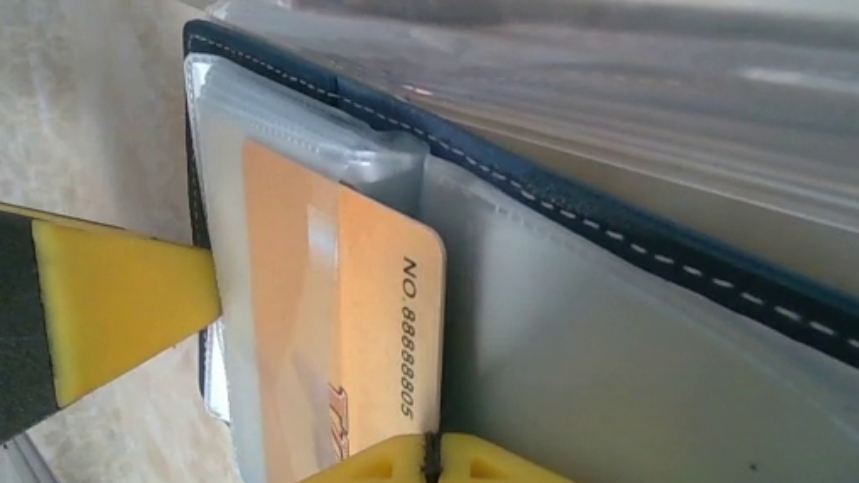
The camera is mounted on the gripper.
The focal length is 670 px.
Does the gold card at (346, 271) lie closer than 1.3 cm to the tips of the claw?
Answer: No
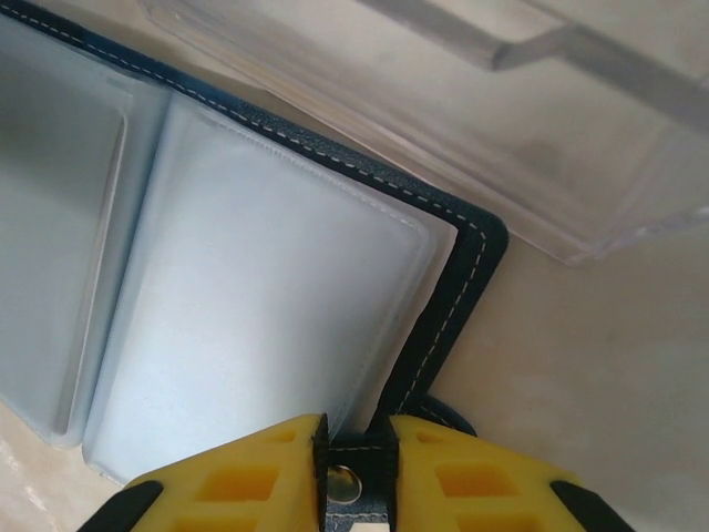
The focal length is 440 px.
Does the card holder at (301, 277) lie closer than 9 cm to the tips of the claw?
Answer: Yes
